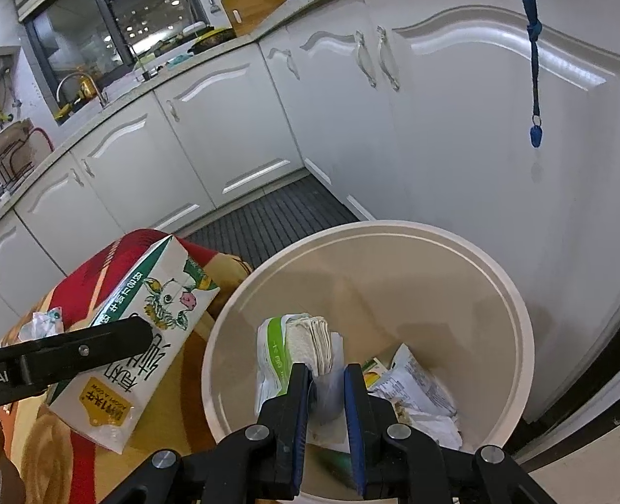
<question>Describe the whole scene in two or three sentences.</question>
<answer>A black gripper reaches into a round beige bin that holds a few packets and wrappers, while a carton with a cartoon cow on it is at the left in front of a red and golden-yellow fabric. Behind them is a kitchen with white cabinets, a dark ridged mat on the floor and a sink faucet by a window.</answer>
<question>Which sits in front relative to the camera, the spot at pixel (164, 412) or the spot at pixel (205, 143)?</question>
<answer>the spot at pixel (164, 412)</answer>
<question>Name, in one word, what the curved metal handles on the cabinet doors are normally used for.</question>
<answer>Opening</answer>
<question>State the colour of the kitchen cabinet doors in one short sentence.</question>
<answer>The cabinet doors are white.</answer>
